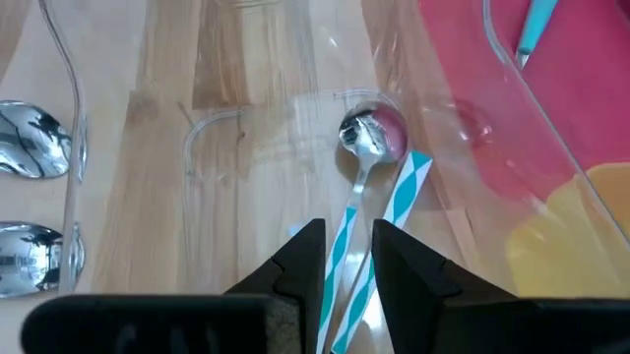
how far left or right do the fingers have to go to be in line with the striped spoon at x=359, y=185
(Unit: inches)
right: 0.5 in
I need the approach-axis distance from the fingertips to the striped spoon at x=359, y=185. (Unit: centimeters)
around 8.5 cm
